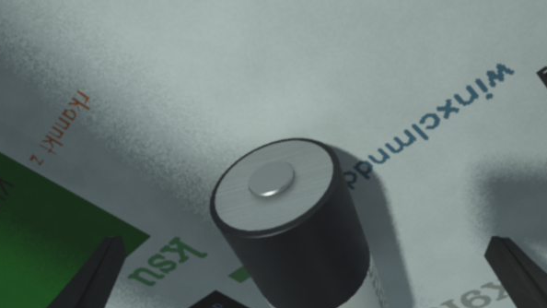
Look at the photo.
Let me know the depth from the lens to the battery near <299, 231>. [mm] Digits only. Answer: 78
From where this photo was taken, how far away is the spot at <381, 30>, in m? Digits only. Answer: 0.085
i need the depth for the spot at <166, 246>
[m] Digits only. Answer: 0.132
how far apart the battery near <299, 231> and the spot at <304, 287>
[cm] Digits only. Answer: 1.8
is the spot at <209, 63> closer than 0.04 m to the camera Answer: Nope
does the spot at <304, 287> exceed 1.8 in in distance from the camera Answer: Yep
